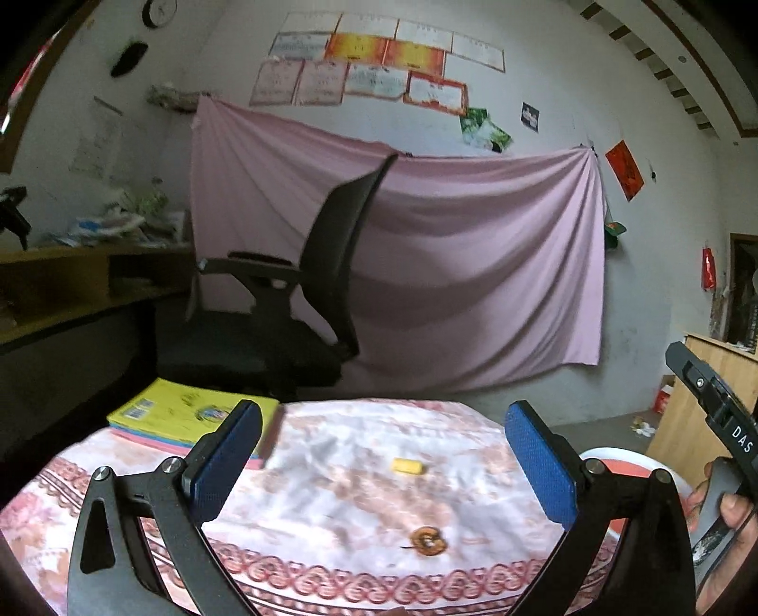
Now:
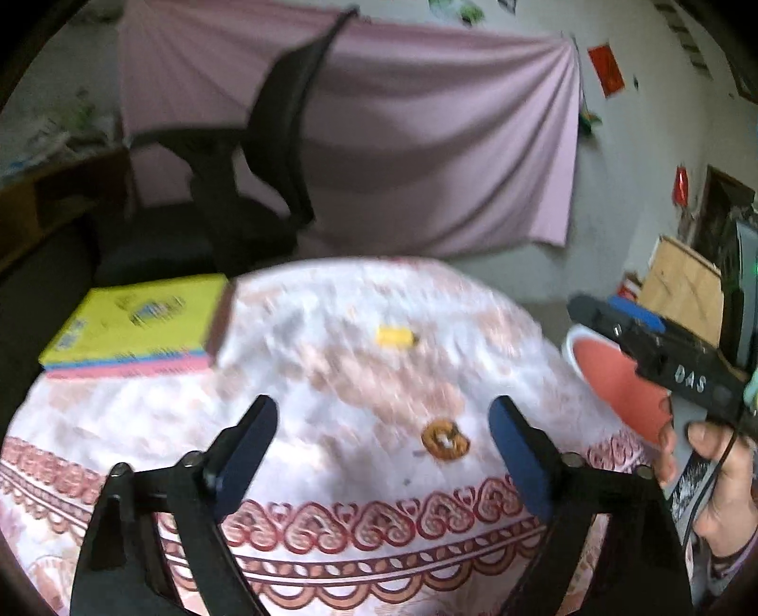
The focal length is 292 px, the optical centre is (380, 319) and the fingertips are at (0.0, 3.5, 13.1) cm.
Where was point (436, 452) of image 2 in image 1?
[420, 548]
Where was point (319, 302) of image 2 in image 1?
[351, 434]
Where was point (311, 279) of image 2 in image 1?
[346, 414]
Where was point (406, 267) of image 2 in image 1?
[427, 409]
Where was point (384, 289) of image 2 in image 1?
[405, 427]
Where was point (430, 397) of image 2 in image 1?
[424, 511]
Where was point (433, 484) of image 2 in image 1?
[411, 569]
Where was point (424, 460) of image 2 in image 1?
[408, 553]
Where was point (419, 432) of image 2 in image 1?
[410, 535]
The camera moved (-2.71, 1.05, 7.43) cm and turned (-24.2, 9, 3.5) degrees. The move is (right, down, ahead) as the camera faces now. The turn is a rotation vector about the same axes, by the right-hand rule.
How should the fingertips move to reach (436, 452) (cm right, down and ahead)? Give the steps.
In image 1: (420, 548)
Lens distortion: too large to triangulate
Estimated depth ≈ 15.8 cm
Right of the camera ≈ 3.3 cm
Down from the camera ≈ 7.8 cm
Offset = (right, down, depth) - fingertips = (3.3, 7.8, 15.8) - (0.0, 3.5, 13.1) = (3.3, 4.3, 2.7) cm
If I closed now, would that point be between the fingertips? no
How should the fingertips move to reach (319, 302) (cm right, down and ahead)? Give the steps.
In image 1: (351, 434)
Lens distortion: small
Corrected for the turn = (351, 434) rotated by (24.2, -9, -3.5) degrees = (310, 309)
Parallax in x = 310 - 319 = -9 px, too small to triangulate
Estimated depth ≈ 27.1 cm
Right of the camera = (x - centre x) × depth / focal length = (319 - 380) × 27.1 / 292 = -5.7 cm
Down from the camera = (y - centre y) × depth / focal length = (302 - 319) × 27.1 / 292 = -1.6 cm
Offset = (right, down, depth) - fingertips = (-5.7, -1.6, 27.1) - (0.0, 3.5, 13.1) = (-5.7, -5.1, 14.0) cm
If I closed now, would that point be between the fingertips? no
